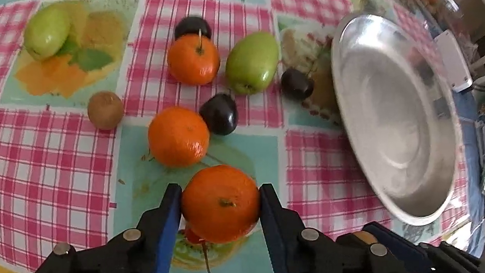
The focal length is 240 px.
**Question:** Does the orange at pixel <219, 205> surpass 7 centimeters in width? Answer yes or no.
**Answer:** No

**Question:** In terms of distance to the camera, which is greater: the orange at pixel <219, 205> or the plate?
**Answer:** plate

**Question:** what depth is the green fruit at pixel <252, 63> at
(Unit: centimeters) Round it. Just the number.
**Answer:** 15

